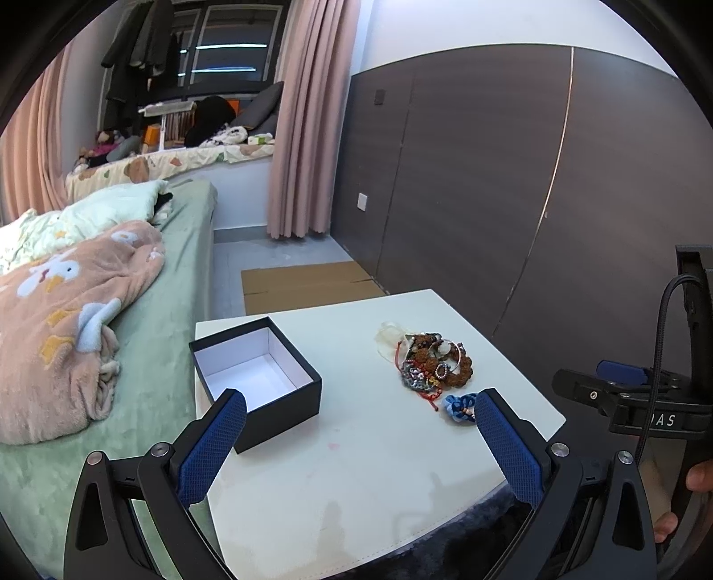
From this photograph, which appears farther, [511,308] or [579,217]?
[511,308]

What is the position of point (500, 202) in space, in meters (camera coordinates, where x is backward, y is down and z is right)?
(-0.707, -0.325, 0.428)

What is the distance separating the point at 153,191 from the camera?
2.161 ft

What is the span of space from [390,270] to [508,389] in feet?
3.33

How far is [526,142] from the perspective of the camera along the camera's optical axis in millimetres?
563

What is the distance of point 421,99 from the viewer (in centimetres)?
88.1

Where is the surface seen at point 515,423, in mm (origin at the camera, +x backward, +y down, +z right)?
(-76, 38, 53)

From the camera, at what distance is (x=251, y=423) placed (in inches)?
8.34

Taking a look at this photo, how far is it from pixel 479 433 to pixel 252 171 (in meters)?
1.76

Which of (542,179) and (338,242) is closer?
(542,179)

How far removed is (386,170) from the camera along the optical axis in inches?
47.22

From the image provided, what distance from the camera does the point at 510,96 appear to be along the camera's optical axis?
549 mm

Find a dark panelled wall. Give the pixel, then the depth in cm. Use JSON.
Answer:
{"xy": [490, 179], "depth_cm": 71.6}

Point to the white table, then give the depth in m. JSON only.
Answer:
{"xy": [357, 482], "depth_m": 0.224}

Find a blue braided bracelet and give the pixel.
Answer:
(459, 406)

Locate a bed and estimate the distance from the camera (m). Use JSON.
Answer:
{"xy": [160, 327], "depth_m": 0.345}

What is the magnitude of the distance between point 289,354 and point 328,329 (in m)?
0.12

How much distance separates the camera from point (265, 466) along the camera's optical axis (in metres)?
0.22

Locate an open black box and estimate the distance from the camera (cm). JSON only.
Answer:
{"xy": [254, 375], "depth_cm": 31.0}

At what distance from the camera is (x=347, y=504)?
20.3 cm

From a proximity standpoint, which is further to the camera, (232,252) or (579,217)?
(232,252)

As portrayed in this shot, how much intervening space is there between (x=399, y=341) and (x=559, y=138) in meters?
0.69
